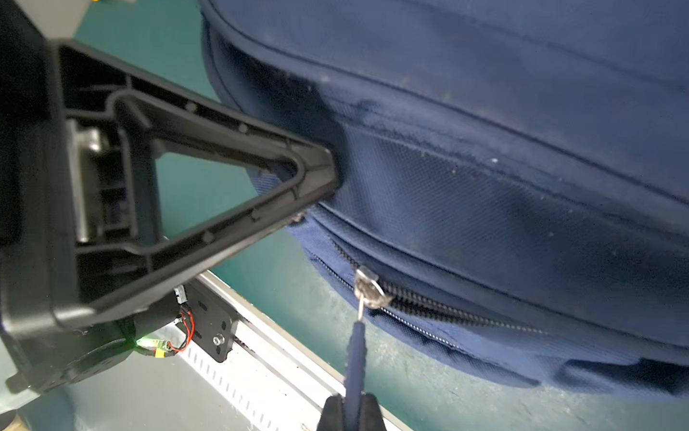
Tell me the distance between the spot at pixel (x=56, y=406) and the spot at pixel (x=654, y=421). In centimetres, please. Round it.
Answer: 84
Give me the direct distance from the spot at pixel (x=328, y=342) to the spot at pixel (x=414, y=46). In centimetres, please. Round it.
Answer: 27
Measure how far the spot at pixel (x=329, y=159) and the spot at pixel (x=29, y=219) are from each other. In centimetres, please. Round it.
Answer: 8
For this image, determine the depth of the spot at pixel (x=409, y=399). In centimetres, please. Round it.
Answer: 28
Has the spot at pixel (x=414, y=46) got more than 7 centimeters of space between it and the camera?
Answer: Yes.
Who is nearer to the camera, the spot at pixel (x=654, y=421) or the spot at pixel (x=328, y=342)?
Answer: spot at pixel (x=654, y=421)
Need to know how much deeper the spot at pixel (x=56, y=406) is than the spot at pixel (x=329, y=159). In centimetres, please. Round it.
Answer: 47
